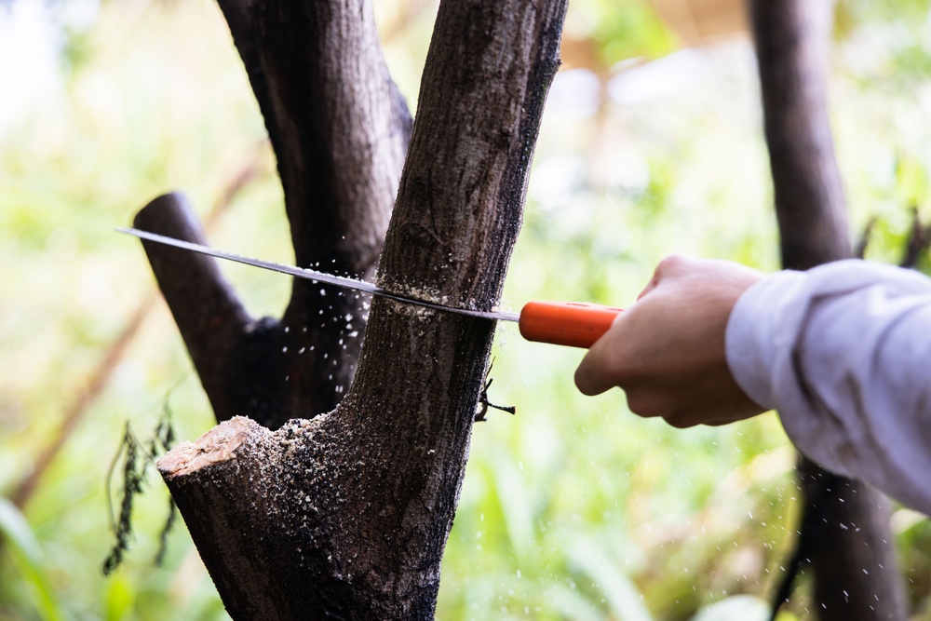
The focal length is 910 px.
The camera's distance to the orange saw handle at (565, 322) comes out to 556mm.
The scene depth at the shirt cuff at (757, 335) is 462mm.
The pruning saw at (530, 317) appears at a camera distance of 567mm.
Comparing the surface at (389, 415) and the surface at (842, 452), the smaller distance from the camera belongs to the surface at (842, 452).
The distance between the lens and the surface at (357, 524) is 589mm.
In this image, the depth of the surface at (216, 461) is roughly 566mm.
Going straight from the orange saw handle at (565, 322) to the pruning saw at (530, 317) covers 24mm.
